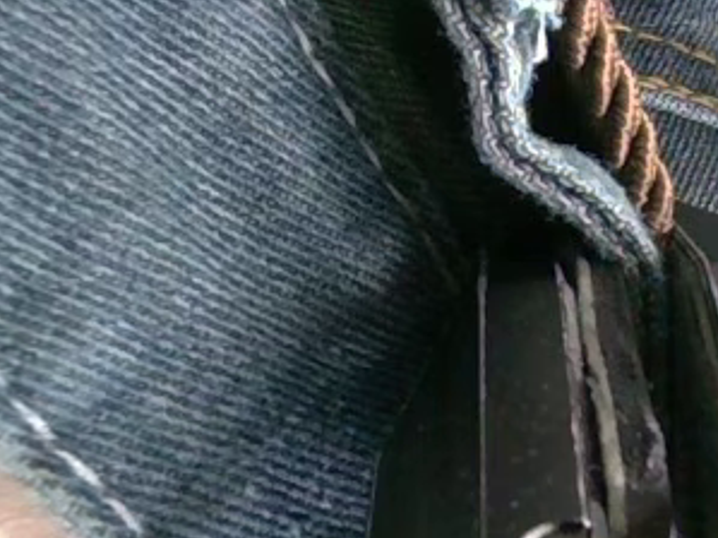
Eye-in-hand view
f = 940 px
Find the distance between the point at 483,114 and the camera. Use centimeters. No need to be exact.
About 8 centimeters from the camera.

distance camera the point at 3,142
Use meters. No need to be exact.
Approximately 0.07 meters.

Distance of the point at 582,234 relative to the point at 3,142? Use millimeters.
Somewhere around 45 millimeters.

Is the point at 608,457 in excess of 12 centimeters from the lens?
no

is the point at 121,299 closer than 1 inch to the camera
no

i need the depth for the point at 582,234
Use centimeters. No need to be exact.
Roughly 8 centimeters.

